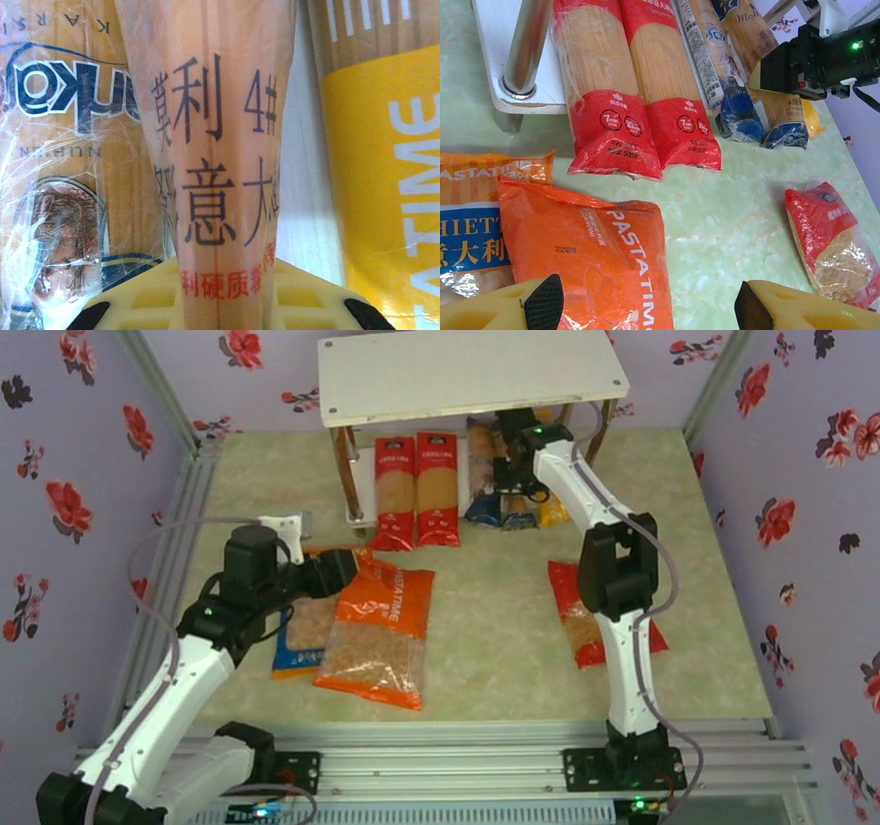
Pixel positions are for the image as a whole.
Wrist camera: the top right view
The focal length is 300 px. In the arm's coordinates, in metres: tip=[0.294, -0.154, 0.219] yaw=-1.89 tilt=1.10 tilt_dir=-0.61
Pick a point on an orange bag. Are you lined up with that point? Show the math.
Orange bag: at (592, 266)
Where the gripper would land if lowered straight down: (530, 318)
Gap right in the picture ≈ 0.025 m
Gap up in the picture ≈ 0.033 m
Picture right, in the arm's axes = (cos(yaw), sin(yaw)) = (cos(-1.89), sin(-1.89)) = (-0.314, -0.949)
Picture up, in the arm's axes = (-sin(yaw), cos(yaw)) = (0.949, -0.314)
Move = gap right × picture right + gap up × picture up = 0.025 × (-0.314, -0.949) + 0.033 × (0.949, -0.314) = (0.023, -0.034) m
Target = tip + move = (0.294, -0.154) + (0.023, -0.034) = (0.317, -0.188) m
Length of the move = √(0.023² + (-0.034)²) = 0.041 m
Lined up (within 0.02 m)? 0.041 ≥ 0.02, so no
